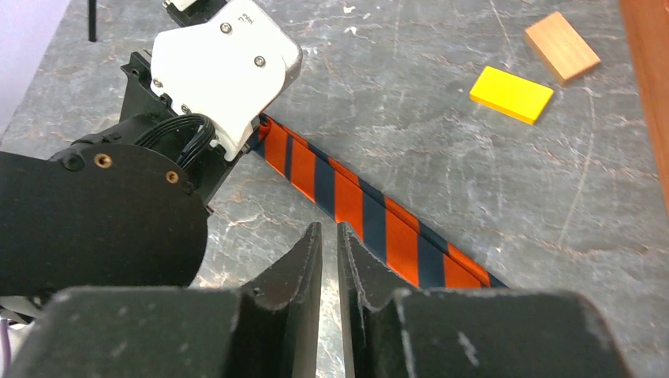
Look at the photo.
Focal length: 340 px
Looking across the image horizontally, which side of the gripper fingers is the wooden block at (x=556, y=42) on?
Right.
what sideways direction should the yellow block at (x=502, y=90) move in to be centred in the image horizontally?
Left.
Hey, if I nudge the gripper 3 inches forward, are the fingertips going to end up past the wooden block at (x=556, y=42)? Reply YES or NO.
NO.
